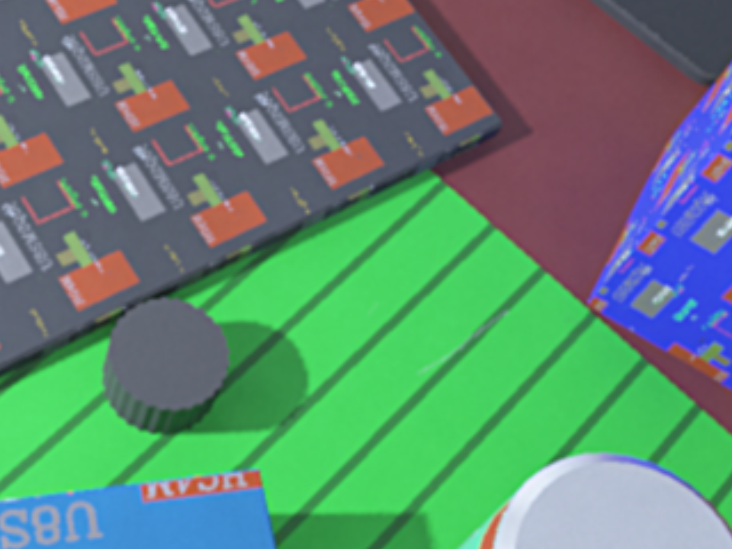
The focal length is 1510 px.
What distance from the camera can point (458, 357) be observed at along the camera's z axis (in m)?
0.549

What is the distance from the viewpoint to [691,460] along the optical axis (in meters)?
0.554

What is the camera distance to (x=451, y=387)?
0.543 metres

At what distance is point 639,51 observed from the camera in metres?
0.641

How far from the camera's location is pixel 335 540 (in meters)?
0.505

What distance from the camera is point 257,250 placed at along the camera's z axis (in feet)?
1.789

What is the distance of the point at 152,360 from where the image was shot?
19.40 inches

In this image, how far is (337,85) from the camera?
0.579m

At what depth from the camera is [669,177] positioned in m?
0.557
